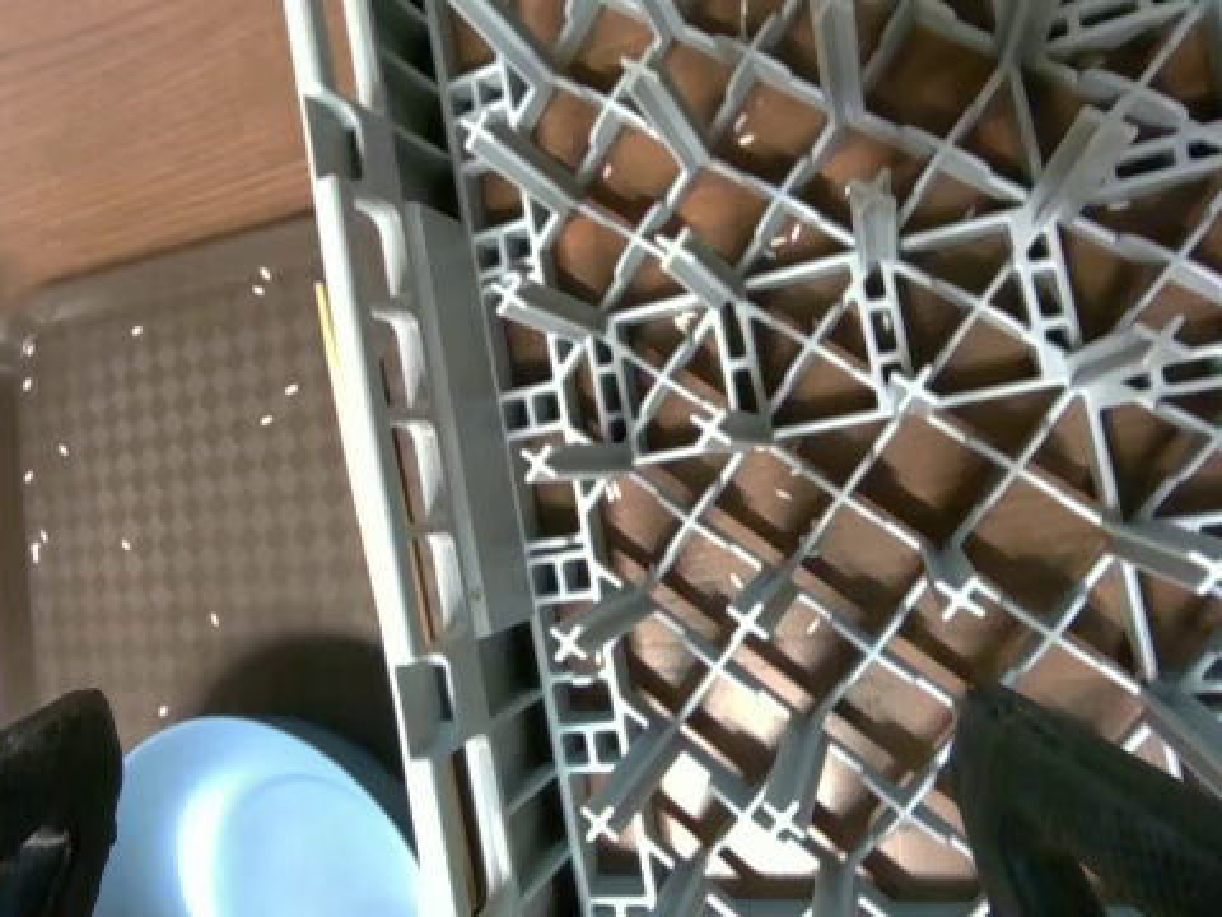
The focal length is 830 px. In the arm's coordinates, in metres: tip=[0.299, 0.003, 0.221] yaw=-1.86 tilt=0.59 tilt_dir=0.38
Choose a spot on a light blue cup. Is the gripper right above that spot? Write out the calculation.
Light blue cup: at (258, 836)
Going straight down, the gripper lands at: (778, 565)
Offset right in the image ~ -0.245 m
Offset up in the image ~ -0.143 m
Image right, in the arm's axes = (cos(yaw), sin(yaw)) = (cos(-1.86), sin(-1.86)) = (-0.285, -0.958)
Image up, in the arm's axes = (-sin(yaw), cos(yaw)) = (0.958, -0.285)
Move = offset right * image right + offset up * image up = -0.245 * (-0.285, -0.958) + (-0.143) * (0.958, -0.285) = (-0.067, 0.275) m
Goal = tip + move = (0.299, 0.003) + (-0.067, 0.275) = (0.232, 0.278) m
Distance to move = sqrt((-0.067)**2 + 0.275**2) = 0.283 m
Lined up (within 0.02 m)? 0.283 >= 0.02, so no
